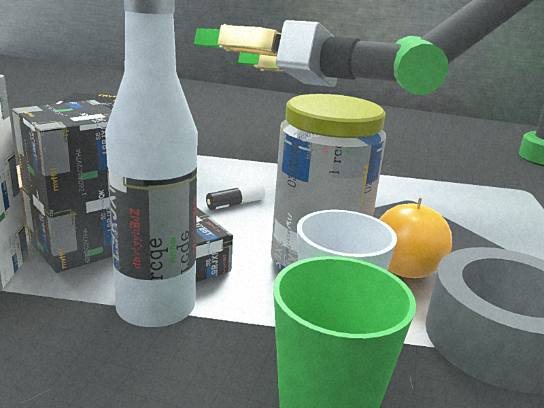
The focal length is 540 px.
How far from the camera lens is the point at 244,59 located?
0.758 metres

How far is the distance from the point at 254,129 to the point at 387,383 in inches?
23.99

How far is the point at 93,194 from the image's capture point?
0.443 m

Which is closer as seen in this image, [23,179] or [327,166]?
[327,166]

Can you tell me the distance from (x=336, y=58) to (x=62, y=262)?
0.380m

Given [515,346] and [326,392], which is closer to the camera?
[326,392]

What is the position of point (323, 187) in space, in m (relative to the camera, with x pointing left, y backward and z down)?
(-0.039, -0.419, -0.013)

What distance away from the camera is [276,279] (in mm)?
290

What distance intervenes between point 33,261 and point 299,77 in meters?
0.388

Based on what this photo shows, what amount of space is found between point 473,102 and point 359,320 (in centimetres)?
79.6

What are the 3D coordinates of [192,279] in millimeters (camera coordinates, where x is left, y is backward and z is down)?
(59, -403, 56)

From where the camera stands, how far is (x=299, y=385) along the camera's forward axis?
10.92 inches

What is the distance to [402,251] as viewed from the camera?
1.474ft

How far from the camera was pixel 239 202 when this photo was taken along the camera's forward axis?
0.587 meters

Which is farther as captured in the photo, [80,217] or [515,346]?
[80,217]

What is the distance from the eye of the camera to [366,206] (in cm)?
43.8

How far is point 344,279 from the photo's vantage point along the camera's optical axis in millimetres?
317

